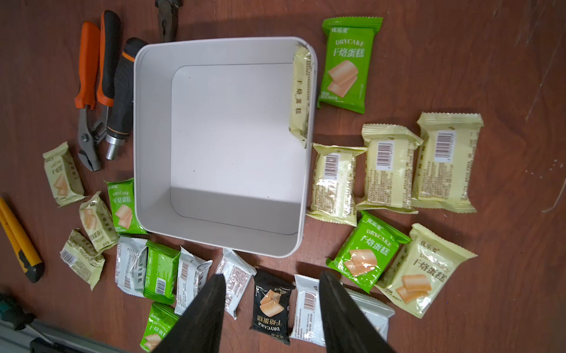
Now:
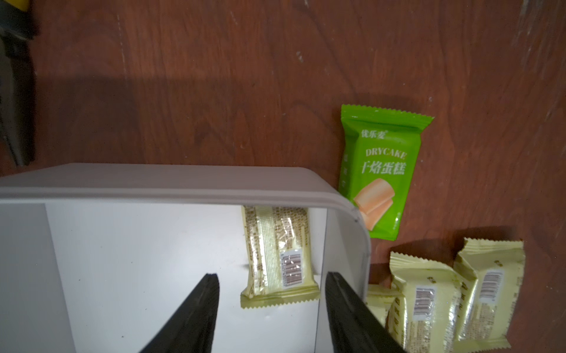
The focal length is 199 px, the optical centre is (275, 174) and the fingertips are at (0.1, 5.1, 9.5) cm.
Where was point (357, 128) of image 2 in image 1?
[329, 28]
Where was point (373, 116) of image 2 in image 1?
[341, 21]
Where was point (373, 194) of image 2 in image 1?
[342, 71]
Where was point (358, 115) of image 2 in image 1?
[332, 22]
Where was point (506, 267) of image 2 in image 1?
[458, 130]
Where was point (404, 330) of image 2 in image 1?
[368, 176]
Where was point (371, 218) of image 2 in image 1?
[342, 89]
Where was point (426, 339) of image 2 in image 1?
[388, 187]
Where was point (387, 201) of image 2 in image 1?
[353, 77]
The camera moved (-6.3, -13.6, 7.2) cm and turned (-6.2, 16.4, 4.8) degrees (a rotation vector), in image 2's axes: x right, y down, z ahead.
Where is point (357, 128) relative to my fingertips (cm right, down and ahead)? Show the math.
In image 1: (329, 28)
Lens distortion: small, but non-square pixels can throw off triangulation
Estimated depth ~ 12.2 cm
Right of the camera ~ 5.1 cm
Down from the camera ~ -2.6 cm
Offset = (right, down, depth) - fingertips = (5.1, -2.6, 12.2) - (0.1, 5.1, 9.5) = (5.0, -7.7, 2.7) cm
Would closing now pinch that exact spot? no
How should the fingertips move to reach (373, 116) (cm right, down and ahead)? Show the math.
In image 1: (341, 21)
Lens distortion: small, but non-square pixels can throw off triangulation
Estimated depth ~ 12.3 cm
Right of the camera ~ 6.1 cm
Down from the camera ~ -3.4 cm
Offset = (right, down, depth) - fingertips = (6.1, -3.4, 12.3) - (0.1, 5.1, 9.5) = (6.0, -8.5, 2.8) cm
Would closing now pinch that exact spot? no
